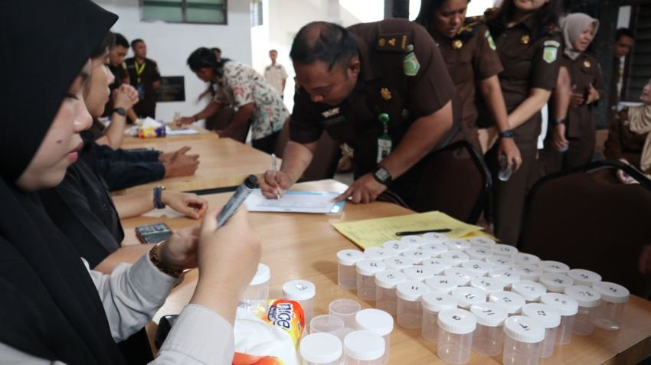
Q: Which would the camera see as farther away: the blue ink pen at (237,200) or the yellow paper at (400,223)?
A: The yellow paper
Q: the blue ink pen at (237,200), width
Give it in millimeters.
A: 16 millimeters
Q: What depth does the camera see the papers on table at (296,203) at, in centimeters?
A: 161.4 centimeters
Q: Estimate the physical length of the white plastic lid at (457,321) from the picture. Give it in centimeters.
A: 5.7 centimeters
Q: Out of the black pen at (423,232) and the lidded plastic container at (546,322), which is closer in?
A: The lidded plastic container
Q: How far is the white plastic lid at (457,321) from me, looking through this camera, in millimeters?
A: 880 millimeters
